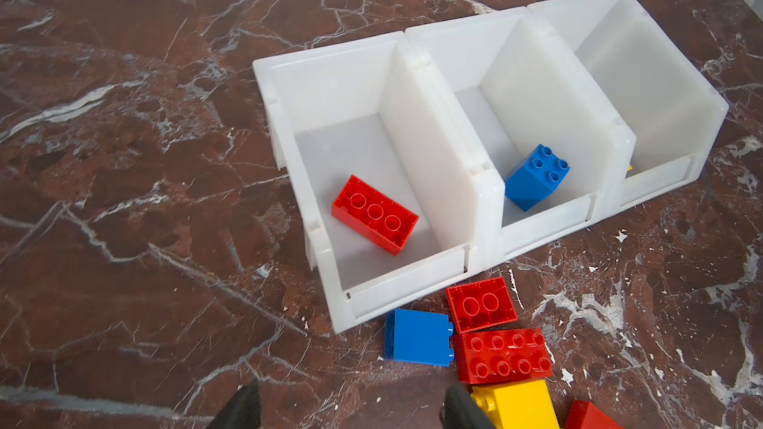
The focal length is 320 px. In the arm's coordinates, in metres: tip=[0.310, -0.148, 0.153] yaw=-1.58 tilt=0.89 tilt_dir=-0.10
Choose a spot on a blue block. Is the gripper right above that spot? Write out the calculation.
Blue block: pixel (419, 342)
Going straight down, the gripper lands at: (324, 388)
Offset right in the image: about 0.062 m
Offset up in the image: about 0.027 m
Image right, in the arm's axes = (cos(yaw), sin(yaw)) = (cos(-1.58), sin(-1.58)) = (-0.009, -1.000)
Image up, in the arm's axes = (-sin(yaw), cos(yaw)) = (1.000, -0.009)
Move = offset right * image right + offset up * image up = 0.062 * (-0.009, -1.000) + 0.027 * (1.000, -0.009) = (0.026, -0.062) m
Target = tip + move = (0.310, -0.148) + (0.026, -0.062) = (0.336, -0.210) m
Distance to move = sqrt(0.026^2 + (-0.062)^2) = 0.067 m
Lined up (within 0.02 m)? 0.067 >= 0.02, so no
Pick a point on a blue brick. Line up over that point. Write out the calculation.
Blue brick: pixel (536, 175)
Going straight down, the gripper lands at: (324, 388)
Offset right in the image: about 0.169 m
Offset up in the image: about 0.149 m
Image right, in the arm's axes = (cos(yaw), sin(yaw)) = (cos(-1.58), sin(-1.58)) = (-0.009, -1.000)
Image up, in the arm's axes = (-sin(yaw), cos(yaw)) = (1.000, -0.009)
Move = offset right * image right + offset up * image up = 0.169 * (-0.009, -1.000) + 0.149 * (1.000, -0.009) = (0.147, -0.170) m
Target = tip + move = (0.310, -0.148) + (0.147, -0.170) = (0.457, -0.318) m
Distance to move = sqrt(0.147^2 + (-0.170)^2) = 0.225 m
Lined up already (within 0.02 m)? 0.225 >= 0.02, so no
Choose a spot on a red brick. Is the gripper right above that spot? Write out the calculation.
Red brick: pixel (375, 214)
Going straight down, the gripper lands at: (324, 388)
Offset right in the image: about 0.037 m
Offset up in the image: about 0.120 m
Image right, in the arm's axes = (cos(yaw), sin(yaw)) = (cos(-1.58), sin(-1.58)) = (-0.009, -1.000)
Image up, in the arm's axes = (-sin(yaw), cos(yaw)) = (1.000, -0.009)
Move = offset right * image right + offset up * image up = 0.037 * (-0.009, -1.000) + 0.120 * (1.000, -0.009) = (0.120, -0.038) m
Target = tip + move = (0.310, -0.148) + (0.120, -0.038) = (0.430, -0.186) m
Distance to move = sqrt(0.120^2 + (-0.038)^2) = 0.126 m
Lined up (within 0.02 m)? 0.126 >= 0.02, so no
